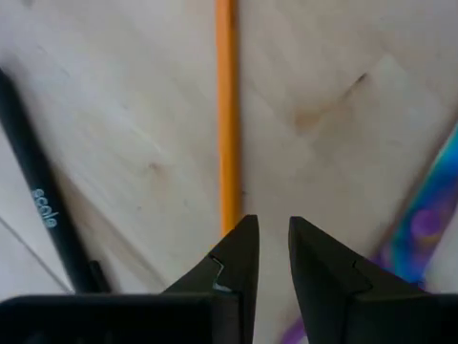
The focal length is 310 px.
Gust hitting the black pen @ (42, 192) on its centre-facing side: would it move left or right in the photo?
left
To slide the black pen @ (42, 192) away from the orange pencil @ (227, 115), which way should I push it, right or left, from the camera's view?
left
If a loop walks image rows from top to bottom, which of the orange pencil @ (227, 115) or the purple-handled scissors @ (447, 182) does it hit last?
the purple-handled scissors
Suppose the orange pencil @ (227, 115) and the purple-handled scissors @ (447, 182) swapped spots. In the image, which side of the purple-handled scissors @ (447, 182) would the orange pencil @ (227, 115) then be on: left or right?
right
